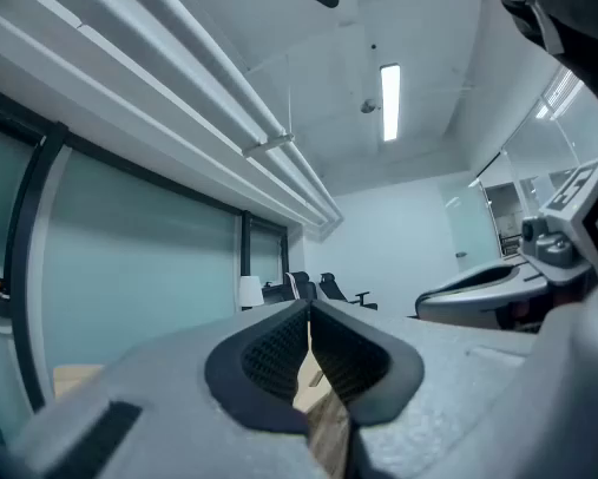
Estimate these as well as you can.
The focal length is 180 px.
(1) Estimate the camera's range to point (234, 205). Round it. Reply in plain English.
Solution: The camera is separated from point (234, 205) by 1.7 meters.
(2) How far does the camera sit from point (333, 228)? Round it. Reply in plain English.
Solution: Point (333, 228) is at a depth of 3.5 meters.
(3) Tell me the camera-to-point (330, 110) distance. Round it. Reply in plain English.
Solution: In this image, the depth of point (330, 110) is roughly 2.2 meters.
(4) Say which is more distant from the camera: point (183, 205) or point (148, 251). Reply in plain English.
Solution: Looking at point (183, 205) and point (148, 251), the one further back is point (183, 205).
